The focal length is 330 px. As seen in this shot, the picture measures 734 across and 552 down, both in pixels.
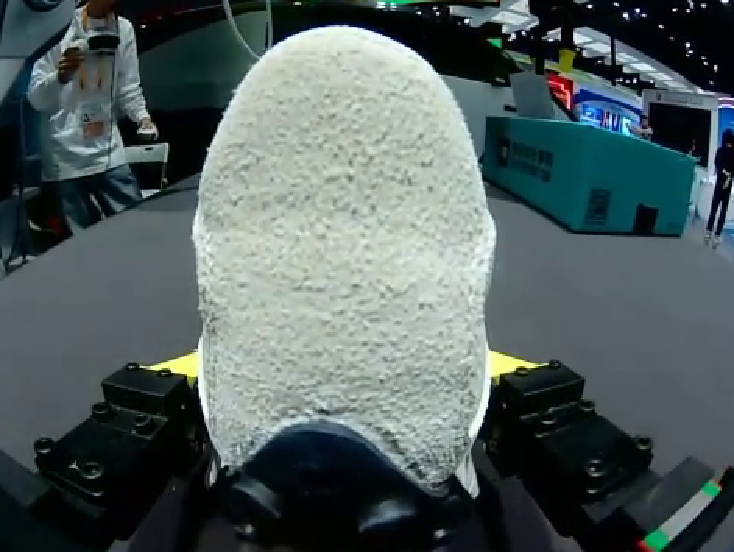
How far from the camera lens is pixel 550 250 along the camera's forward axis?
31.8 cm

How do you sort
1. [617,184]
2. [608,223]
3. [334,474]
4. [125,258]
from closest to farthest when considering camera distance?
[334,474], [125,258], [617,184], [608,223]

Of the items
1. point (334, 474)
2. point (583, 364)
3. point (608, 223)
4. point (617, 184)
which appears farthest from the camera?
point (608, 223)

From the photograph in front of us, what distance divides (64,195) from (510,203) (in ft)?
4.764

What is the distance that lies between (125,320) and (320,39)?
0.198 metres

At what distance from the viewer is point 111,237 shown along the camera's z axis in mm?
278

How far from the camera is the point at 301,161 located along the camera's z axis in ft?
0.191

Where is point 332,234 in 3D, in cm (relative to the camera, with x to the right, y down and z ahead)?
(-0.6, -0.8, 6.0)

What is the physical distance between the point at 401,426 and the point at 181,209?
41.7 cm

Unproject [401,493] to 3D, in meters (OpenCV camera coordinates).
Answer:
(0.007, 0.041, 0.052)

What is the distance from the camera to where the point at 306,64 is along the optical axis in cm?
5.6

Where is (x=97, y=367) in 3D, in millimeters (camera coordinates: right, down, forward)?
(-140, 55, 128)

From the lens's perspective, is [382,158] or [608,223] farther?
[608,223]

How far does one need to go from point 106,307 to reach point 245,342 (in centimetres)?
18.9

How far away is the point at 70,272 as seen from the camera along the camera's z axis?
0.670 feet

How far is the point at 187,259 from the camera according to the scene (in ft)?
0.831

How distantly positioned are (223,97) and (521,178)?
2520 mm

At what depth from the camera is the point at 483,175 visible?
66.8 centimetres

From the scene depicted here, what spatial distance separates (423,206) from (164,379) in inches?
2.96

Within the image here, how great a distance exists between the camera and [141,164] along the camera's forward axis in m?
1.850

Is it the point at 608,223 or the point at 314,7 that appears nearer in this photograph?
the point at 608,223

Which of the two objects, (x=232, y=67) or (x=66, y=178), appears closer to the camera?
(x=66, y=178)

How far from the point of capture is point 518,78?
2.446 ft
